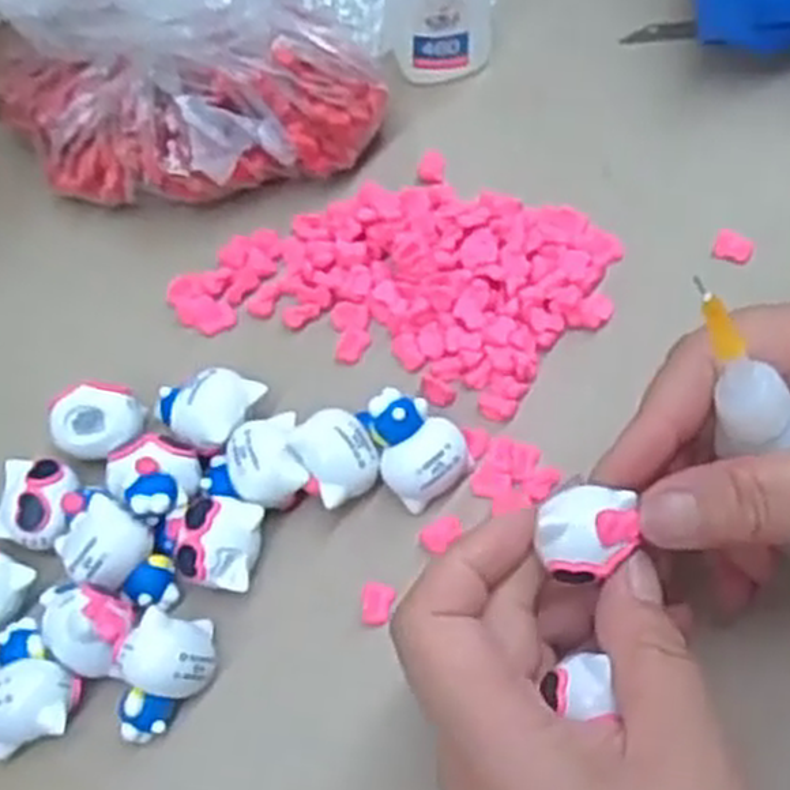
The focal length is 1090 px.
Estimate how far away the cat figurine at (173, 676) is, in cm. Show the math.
Opposite edges: (155, 607), (155, 740)
Actual size ≈ 3.6 cm
Size in pixels = 740 - 607 = 133 px
Distance = focal length * actual size / size in pixels = 1090 * 3.6 / 133 = 29.5 cm
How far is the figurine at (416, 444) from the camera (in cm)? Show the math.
Opposite edges: (370, 400), (455, 489)
Actual size ≈ 3.6 cm
Size in pixels = sqrt((455 - 370)^2 + (489 - 400)^2) = 123 px
Distance = focal length * actual size / size in pixels = 1090 * 3.6 / 123 = 31.9 cm
